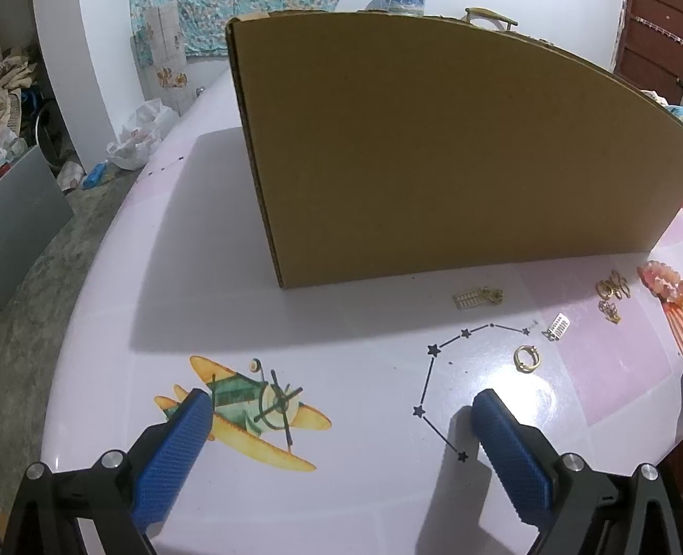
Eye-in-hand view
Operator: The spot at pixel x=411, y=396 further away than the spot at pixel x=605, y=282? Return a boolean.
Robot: False
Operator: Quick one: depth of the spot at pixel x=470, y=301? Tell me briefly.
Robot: Around 0.14 meters.
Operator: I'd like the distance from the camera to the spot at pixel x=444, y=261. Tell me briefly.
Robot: Looks like 0.15 meters.
